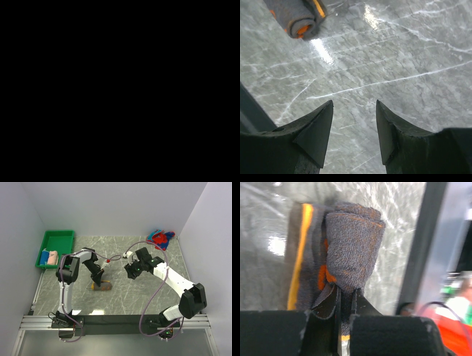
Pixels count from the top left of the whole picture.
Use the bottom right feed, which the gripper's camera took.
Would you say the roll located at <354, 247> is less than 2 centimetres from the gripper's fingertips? Nope
